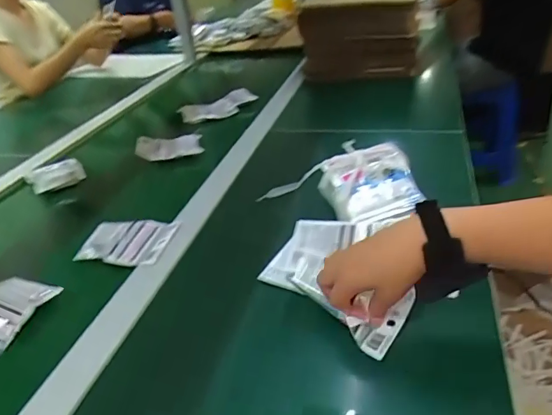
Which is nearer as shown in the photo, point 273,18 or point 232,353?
point 232,353

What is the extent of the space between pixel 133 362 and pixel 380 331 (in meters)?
0.318

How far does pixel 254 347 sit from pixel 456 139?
57.3cm

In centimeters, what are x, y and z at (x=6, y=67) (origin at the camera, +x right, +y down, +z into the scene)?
(-76.3, -39.5, 129.0)

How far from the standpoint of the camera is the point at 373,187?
0.654m

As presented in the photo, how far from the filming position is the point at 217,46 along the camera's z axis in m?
1.774

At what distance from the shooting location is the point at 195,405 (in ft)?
1.967

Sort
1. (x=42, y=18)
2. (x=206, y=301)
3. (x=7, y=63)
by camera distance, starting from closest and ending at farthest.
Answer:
1. (x=206, y=301)
2. (x=7, y=63)
3. (x=42, y=18)

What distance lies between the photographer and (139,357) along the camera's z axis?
586 millimetres

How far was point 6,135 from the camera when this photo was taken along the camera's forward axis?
4.145 feet

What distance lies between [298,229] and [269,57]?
1.231 m

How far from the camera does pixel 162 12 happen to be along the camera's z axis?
6.403 ft

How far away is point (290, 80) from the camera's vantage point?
1.464 metres

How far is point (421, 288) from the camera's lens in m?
0.460

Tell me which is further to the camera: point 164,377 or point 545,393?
point 545,393

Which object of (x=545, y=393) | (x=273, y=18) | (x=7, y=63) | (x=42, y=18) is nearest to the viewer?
(x=545, y=393)

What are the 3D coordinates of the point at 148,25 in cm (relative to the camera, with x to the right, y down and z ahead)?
(-56.1, -79.6, 200.5)

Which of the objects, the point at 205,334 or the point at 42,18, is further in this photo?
the point at 42,18

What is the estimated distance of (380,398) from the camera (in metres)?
0.441

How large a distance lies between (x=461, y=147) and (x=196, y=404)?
2.193ft

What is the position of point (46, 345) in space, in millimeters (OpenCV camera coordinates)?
(-292, 175, 582)

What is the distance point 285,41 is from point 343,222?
1.337 m

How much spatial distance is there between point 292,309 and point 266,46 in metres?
1.426
